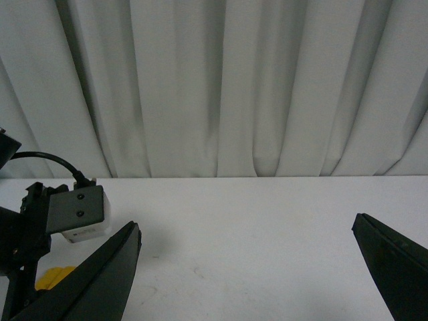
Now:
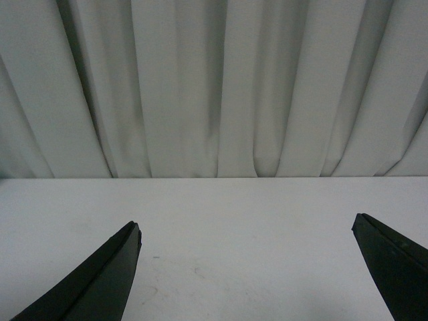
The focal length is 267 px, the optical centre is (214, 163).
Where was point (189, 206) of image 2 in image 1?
[189, 206]
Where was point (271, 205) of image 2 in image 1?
[271, 205]
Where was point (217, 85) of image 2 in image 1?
[216, 84]
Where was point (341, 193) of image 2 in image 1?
[341, 193]
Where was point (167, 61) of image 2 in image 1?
[166, 61]
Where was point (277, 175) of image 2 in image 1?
[276, 175]
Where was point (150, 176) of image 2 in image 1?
[150, 176]
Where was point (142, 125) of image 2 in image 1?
[141, 125]
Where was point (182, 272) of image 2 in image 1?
[182, 272]
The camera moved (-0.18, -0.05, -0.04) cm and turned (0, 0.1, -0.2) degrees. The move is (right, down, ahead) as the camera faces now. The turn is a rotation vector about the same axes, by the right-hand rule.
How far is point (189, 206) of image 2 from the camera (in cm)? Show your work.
Same point in image 1: (189, 206)
Lens distortion: small
With the camera's turn undone = (189, 206) rotated by (0, -0.1, 0.2) degrees = (188, 206)
Disparity in x = 188 - 189 = -1 px, too small to triangulate
Estimated depth: about 50.8 cm
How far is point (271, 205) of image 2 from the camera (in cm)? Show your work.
Same point in image 1: (271, 205)
Lens distortion: small
With the camera's turn undone = (271, 205) rotated by (0, -0.1, 0.2) degrees = (270, 205)
Disparity in x = 270 - 271 = -1 px, too small to triangulate
Estimated depth: about 51.1 cm
